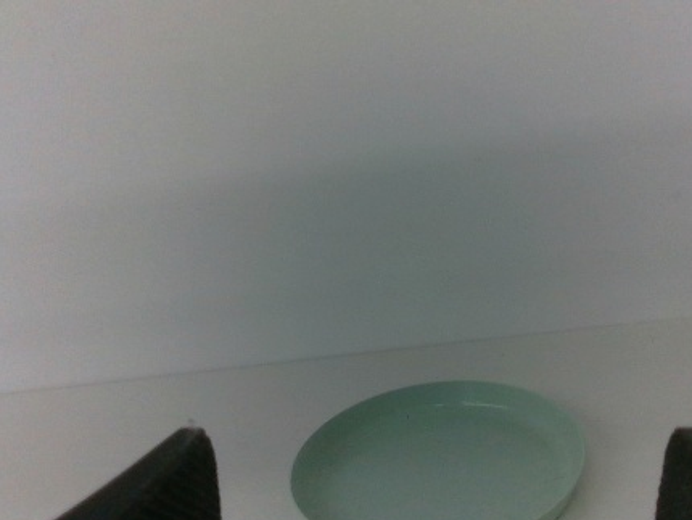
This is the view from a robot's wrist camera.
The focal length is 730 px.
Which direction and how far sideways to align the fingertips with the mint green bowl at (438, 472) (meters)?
right: 0.020 m
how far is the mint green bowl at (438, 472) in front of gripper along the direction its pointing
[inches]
about 11.9 in
